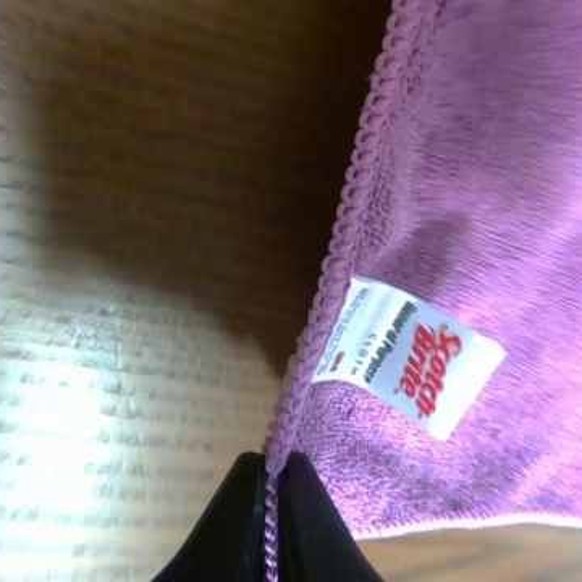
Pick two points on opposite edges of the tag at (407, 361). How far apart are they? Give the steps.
True size: about 2.4 cm
Edge pixels: (389, 403), (432, 307)
Size in pixels = sqrt((432 - 389)^2 + (403 - 307)^2) = 105 px
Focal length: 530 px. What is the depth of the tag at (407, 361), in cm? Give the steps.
Distance from the camera = focal length * true size / size in pixels = 530 * 2.4 / 105 = 12.1 cm
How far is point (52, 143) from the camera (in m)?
0.088
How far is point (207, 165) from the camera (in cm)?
9.6
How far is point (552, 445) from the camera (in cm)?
14.9
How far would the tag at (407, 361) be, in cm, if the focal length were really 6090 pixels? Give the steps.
Distance from the camera = focal length * true size / size in pixels = 6090 * 2.4 / 105 = 139.2 cm
